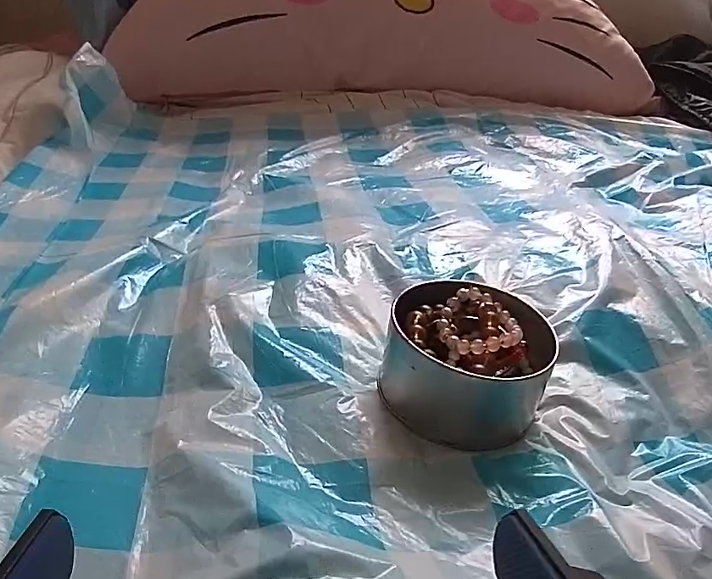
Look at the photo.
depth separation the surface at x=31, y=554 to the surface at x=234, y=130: 28.4 inches
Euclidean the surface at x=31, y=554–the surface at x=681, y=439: 13.3 inches
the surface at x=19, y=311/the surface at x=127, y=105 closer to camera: The surface at x=19, y=311
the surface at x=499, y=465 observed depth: 9.9 inches
